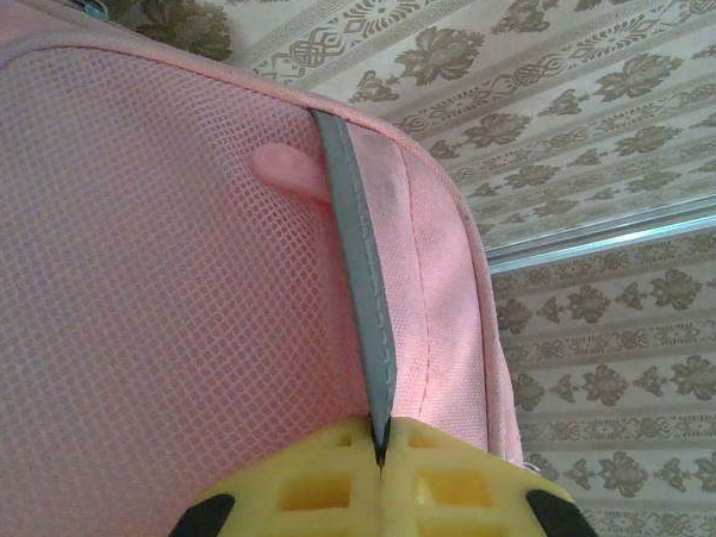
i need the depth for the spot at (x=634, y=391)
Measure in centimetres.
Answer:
About 74.5cm.
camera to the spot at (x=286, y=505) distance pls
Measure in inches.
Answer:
About 2.7in.
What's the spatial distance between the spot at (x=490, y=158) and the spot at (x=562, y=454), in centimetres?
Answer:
About 54.7cm.
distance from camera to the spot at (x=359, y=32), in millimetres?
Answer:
About 350mm.
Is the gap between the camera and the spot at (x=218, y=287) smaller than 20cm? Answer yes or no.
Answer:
Yes.
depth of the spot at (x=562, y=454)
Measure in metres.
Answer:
About 0.787m.
